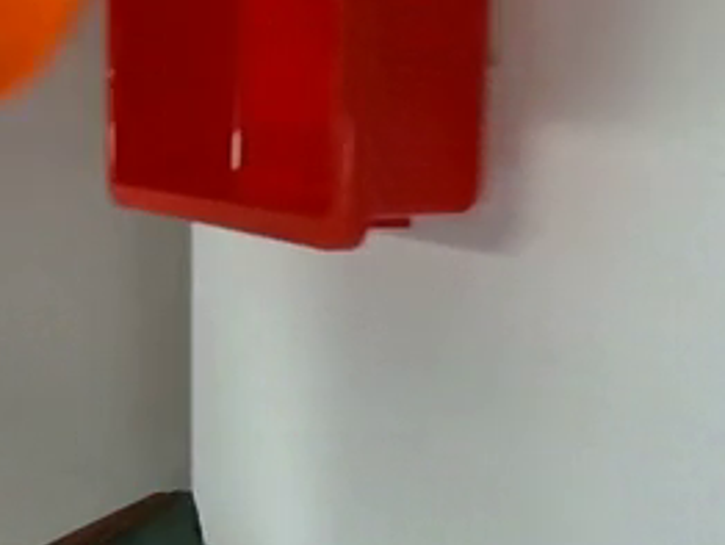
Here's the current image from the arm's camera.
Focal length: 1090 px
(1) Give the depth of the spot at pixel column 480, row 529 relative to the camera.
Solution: Approximately 49.7 centimeters.
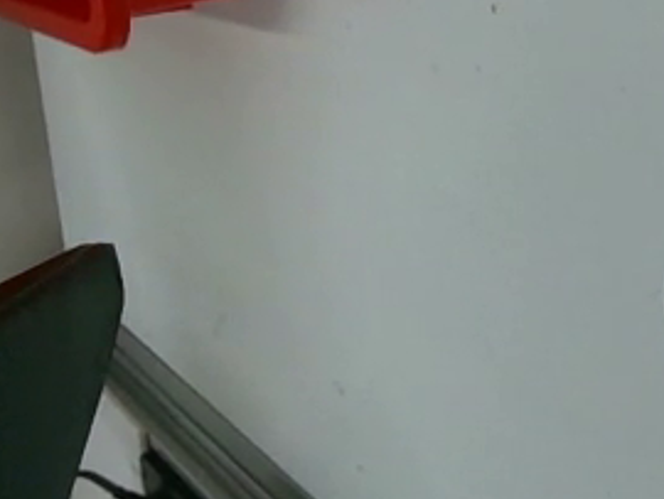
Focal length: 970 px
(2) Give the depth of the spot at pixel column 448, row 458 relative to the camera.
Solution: Approximately 40.8 centimeters.
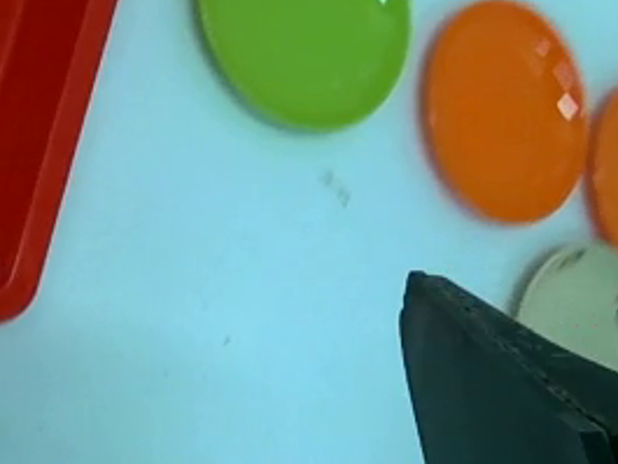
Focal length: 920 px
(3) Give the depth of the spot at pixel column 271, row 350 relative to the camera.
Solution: Approximately 51.6 centimeters.
